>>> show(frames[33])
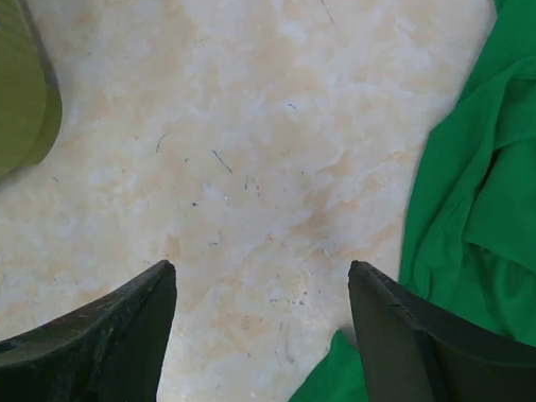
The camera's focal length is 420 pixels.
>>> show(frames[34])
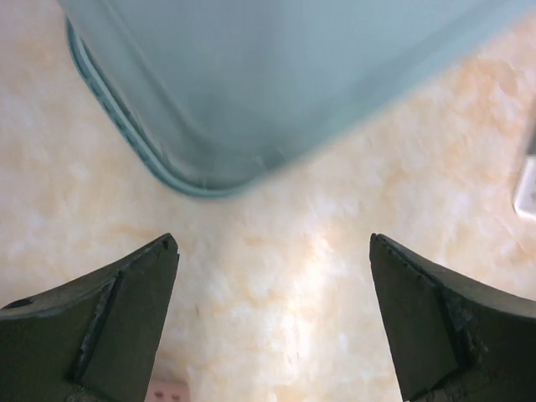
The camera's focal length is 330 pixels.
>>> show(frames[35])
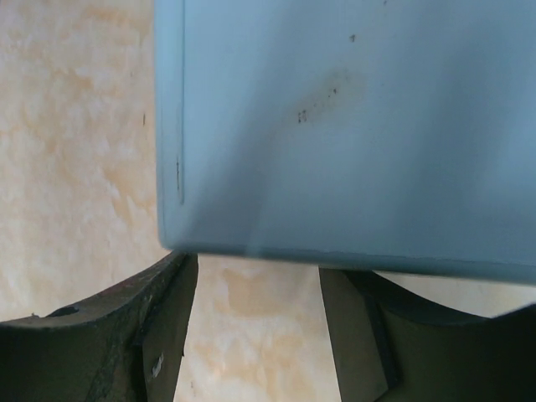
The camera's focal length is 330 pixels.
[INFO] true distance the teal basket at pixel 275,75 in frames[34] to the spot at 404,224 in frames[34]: 19.4 centimetres
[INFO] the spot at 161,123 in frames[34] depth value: 27.1 centimetres
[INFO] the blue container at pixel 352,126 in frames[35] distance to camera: 8.5 centimetres
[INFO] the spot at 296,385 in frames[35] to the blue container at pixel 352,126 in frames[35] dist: 14.8 centimetres
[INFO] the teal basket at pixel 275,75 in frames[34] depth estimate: 28.6 centimetres
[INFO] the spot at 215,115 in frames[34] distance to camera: 28.0 centimetres
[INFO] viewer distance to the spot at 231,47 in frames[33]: 32.4 centimetres
